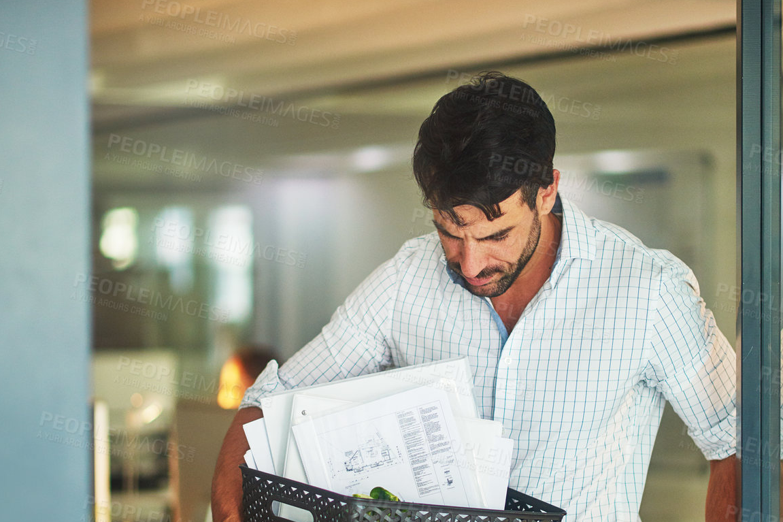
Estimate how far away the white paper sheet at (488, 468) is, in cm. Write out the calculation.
Endpoints: (474, 418), (502, 509)
Actual span ≈ 12.4 cm
Span in the image = sqrt((502 - 474)^2 + (509 - 418)^2) = 95 px
Focal length ≈ 950 px
Depth = focal length * actual span / span in the image = 950 * 12.4 / 95 = 124.0 cm
